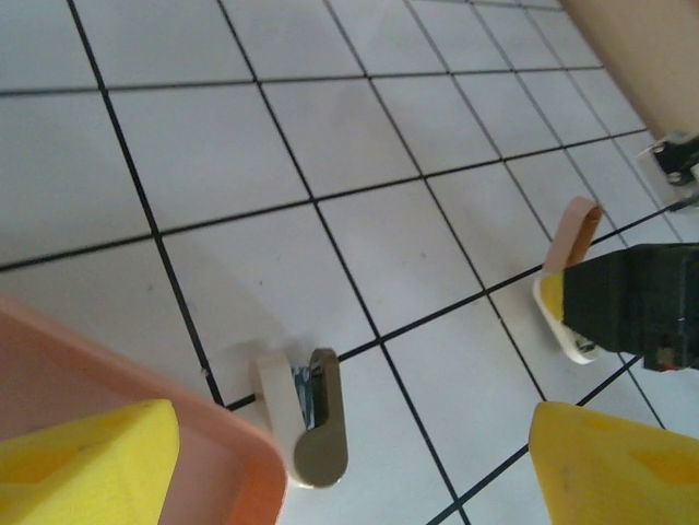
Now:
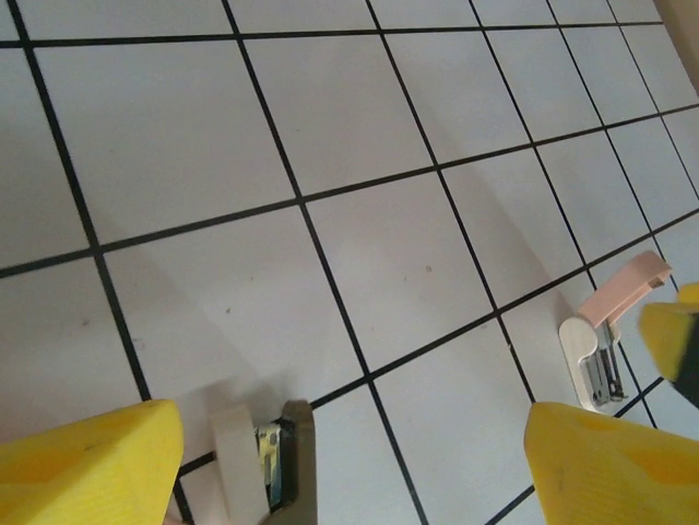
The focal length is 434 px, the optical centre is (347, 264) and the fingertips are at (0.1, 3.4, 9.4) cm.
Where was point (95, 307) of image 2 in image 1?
[157, 278]
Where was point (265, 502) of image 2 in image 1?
[302, 423]
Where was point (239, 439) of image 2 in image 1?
[279, 374]
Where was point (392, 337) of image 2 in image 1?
[397, 309]
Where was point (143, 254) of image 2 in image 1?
[192, 239]
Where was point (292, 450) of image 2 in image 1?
[321, 383]
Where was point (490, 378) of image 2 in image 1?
[486, 346]
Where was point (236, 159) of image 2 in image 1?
[261, 170]
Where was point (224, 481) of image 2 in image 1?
[268, 407]
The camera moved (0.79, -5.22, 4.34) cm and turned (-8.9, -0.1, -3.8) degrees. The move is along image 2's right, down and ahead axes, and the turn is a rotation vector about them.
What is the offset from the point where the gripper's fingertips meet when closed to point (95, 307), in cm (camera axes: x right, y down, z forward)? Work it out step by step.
In image 1: (157, 278)
Lens distortion: small
Without the rotation = (157, 278) rotated by (8.9, 0.1, 3.8) degrees = (158, 198)
Parallax in y = 198 − 307 = -109 px
Pixels from centre = 198 − 264 = -66 px
Depth = (focal length × move down − pixels from centre × move ahead) ÷ parallax = (434 × (-5.22) − (-66) × 4.34) ÷ (-109) = (-2265.48 − (-286.44)) ÷ (-109) = -1979.04 ÷ (-109) = 18.2 cm
Right of the camera = (x − centre x) × depth ÷ focal length = (95 − 347) × 18.2 ÷ 434 = -10.6 cm
Down from the camera = (y − centre y) × depth ÷ focal length = (307 − 264) × 18.2 ÷ 434 = 1.8 cm
From the fingertips = (right, down, depth) − fingertips = (-10.6, 1.8, 18.2) − (0.1, 3.4, 9.4) = (-10.7, -1.6, 8.8) cm
Between the fingers? no
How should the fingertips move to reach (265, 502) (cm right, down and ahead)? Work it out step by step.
In image 1: (302, 423)
Lens distortion: small
Without the rotation = (302, 423) rotated by (8.9, 0.1, 3.8) degrees = (297, 347)
Parallax in y = 347 − 502 = -155 px
Pixels from centre = 347 − 264 = 83 px
Depth = (focal length × move down − pixels from centre × move ahead) ÷ parallax = (434 × (-5.22) − 83 × 4.34) ÷ (-155) = (-2265.48 − 360.22) ÷ (-155) = -2625.7 ÷ (-155) = 16.9 cm
Right of the camera = (x − centre x) × depth ÷ focal length = (265 − 347) × 16.9 ÷ 434 = -3.2 cm
Down from the camera = (y − centre y) × depth ÷ focal length = (502 − 264) × 16.9 ÷ 434 = 9.3 cm
From the fingertips = (right, down, depth) − fingertips = (-3.2, 9.3, 16.9) − (0.1, 3.4, 9.4) = (-3.3, 5.9, 7.5) cm
Between the fingers? no
